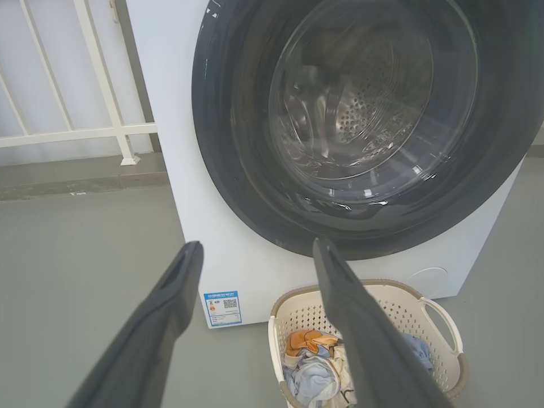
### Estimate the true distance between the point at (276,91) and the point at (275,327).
37.8 cm

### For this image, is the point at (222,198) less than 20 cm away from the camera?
no

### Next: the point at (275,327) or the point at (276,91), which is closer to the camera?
the point at (276,91)

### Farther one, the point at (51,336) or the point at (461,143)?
the point at (51,336)

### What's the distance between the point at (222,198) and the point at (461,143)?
35.8 cm

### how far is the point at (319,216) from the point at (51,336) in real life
64.5 cm

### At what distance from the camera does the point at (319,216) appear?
43.9 cm

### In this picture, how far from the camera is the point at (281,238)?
44.3 cm

